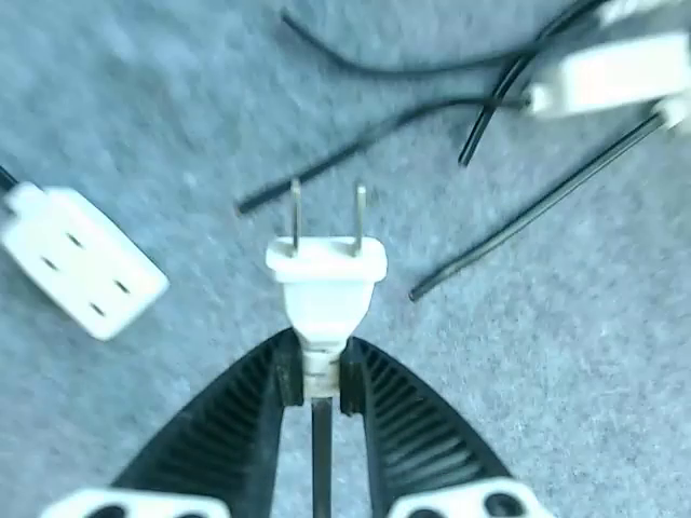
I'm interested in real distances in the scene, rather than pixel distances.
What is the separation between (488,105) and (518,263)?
0.070 m

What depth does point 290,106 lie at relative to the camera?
0.189 meters

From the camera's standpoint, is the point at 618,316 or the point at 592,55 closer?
the point at 592,55

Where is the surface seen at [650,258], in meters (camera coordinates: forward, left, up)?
(0.227, -0.136, 0.001)

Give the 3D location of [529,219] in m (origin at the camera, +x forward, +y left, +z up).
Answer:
(0.213, -0.075, 0.018)

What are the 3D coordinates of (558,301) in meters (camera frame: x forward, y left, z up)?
(0.223, -0.092, -0.019)

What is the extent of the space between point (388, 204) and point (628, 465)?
0.181 m

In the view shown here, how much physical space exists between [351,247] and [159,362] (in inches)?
4.93

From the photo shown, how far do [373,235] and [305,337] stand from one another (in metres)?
0.089

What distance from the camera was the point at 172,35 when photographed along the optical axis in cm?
17.8

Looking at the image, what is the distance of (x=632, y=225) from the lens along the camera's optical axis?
0.222 metres

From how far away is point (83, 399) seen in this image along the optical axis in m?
0.198

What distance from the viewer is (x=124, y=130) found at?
182 mm

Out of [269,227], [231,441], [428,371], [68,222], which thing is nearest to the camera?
[231,441]

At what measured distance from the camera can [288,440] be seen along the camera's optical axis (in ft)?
0.697

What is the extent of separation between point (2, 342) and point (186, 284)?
0.240 feet

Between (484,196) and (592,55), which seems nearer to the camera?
(592,55)

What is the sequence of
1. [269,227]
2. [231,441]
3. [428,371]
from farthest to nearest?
[428,371]
[269,227]
[231,441]

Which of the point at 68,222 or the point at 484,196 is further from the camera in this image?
the point at 484,196

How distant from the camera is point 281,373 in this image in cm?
11.4

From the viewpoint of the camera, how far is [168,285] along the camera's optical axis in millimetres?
195

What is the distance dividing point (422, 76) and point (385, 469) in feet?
0.512

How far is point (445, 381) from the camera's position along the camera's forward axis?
0.724 feet
